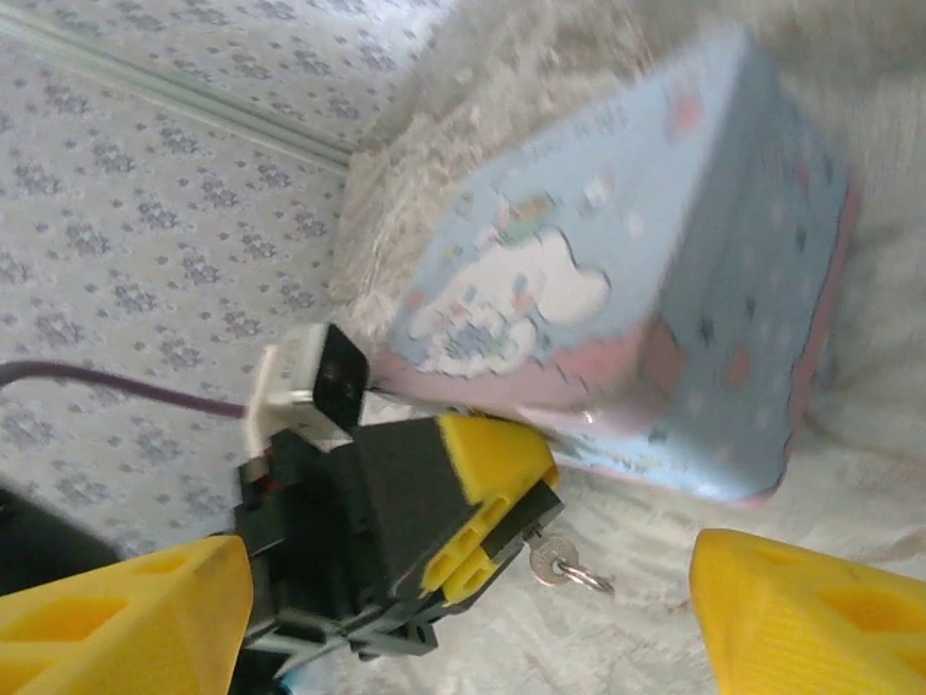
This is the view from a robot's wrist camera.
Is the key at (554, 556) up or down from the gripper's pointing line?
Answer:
down
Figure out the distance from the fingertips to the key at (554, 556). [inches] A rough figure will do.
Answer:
4
